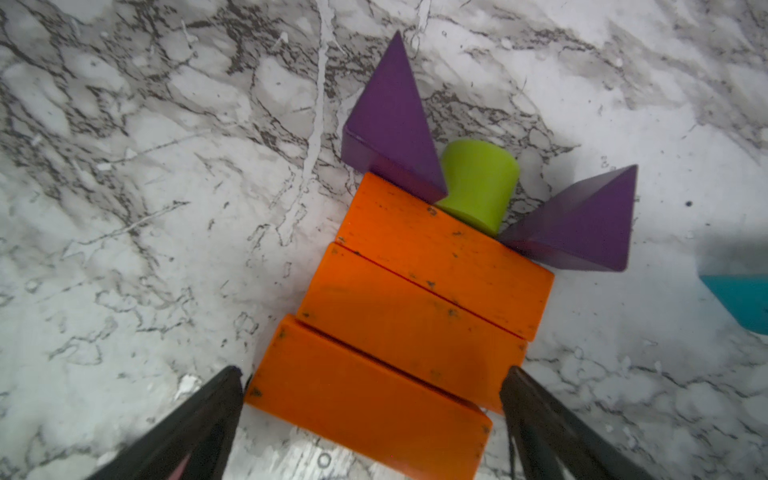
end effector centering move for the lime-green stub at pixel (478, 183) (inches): right 2, up 2
